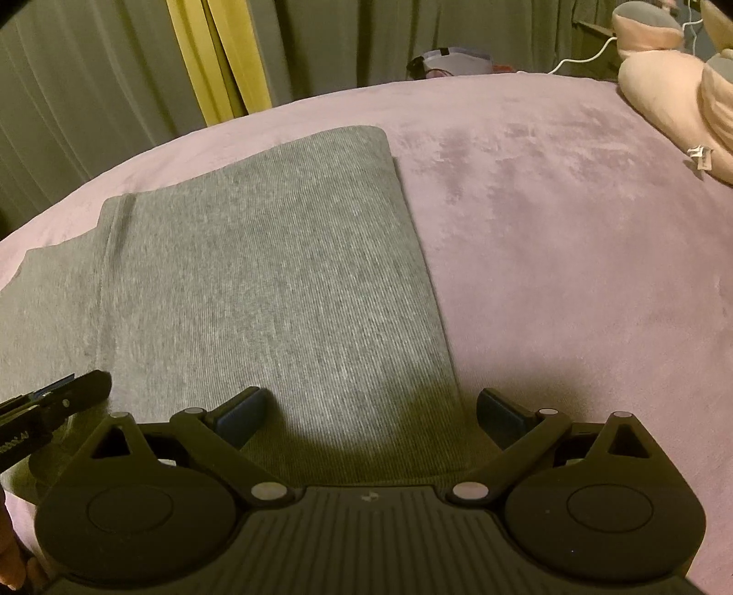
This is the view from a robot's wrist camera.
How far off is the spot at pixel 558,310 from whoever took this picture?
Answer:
18.2 cm
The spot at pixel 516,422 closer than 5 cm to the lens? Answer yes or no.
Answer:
no
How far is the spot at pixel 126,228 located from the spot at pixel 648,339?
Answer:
38.6 cm
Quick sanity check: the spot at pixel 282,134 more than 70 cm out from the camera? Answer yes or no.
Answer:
no
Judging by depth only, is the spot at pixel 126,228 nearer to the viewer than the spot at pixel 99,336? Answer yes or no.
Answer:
no
